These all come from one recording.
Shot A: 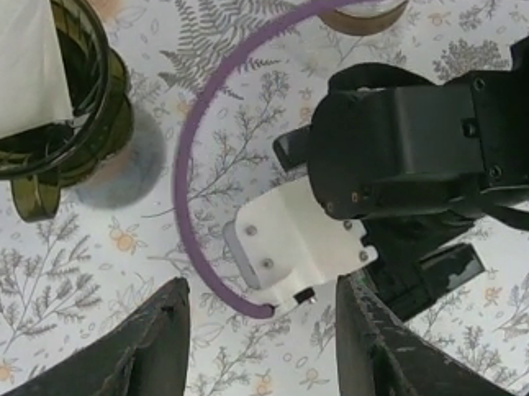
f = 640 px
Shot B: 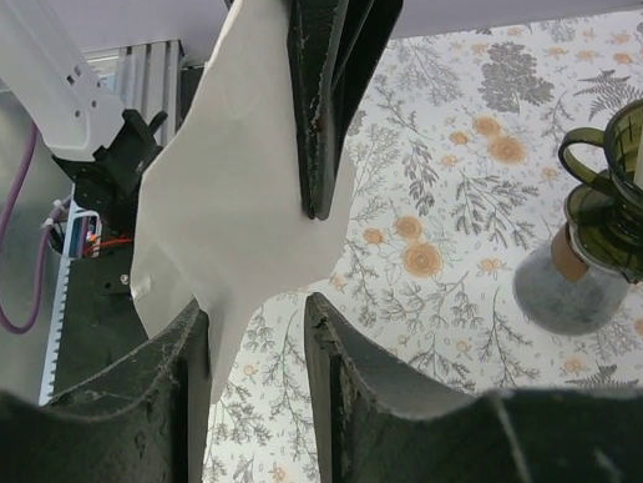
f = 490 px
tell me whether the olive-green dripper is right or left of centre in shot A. Left.
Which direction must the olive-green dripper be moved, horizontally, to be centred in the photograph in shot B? Left.
